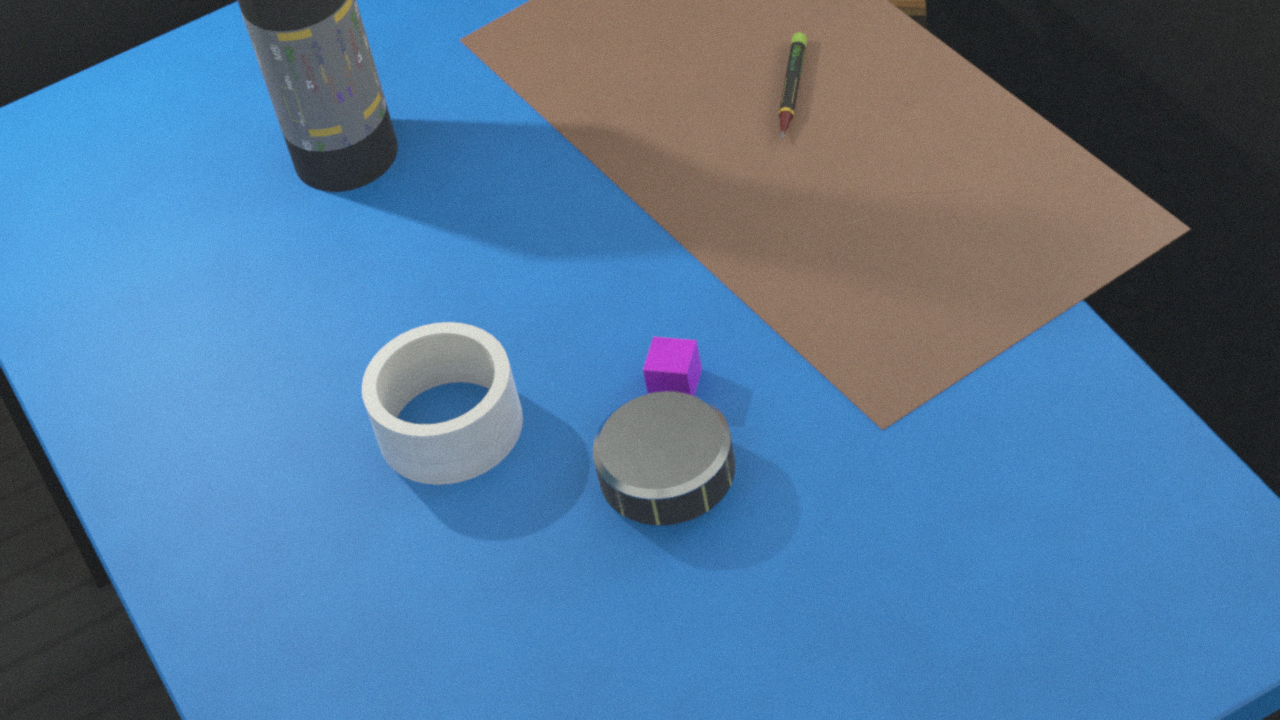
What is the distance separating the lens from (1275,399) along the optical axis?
2.040 metres

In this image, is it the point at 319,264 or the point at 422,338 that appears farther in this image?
the point at 319,264

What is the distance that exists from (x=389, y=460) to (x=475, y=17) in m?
0.433

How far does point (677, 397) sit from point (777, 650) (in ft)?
0.596

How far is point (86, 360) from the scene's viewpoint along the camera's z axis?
1680 millimetres

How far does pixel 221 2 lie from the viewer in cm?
204.7

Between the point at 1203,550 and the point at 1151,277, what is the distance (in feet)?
2.394

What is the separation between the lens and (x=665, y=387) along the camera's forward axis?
157.3 cm

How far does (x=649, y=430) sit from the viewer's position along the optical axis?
59.92 inches

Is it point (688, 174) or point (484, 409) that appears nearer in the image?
point (484, 409)

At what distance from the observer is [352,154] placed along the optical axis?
173.2 cm

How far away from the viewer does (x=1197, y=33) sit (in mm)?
1880

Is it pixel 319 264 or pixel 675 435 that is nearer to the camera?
pixel 675 435

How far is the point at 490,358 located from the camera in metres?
1.572

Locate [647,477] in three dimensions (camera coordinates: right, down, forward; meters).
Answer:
(0.005, 0.071, 1.498)

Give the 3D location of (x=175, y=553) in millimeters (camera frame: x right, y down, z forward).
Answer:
(-291, 121, 1556)

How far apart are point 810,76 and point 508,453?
1.254 feet
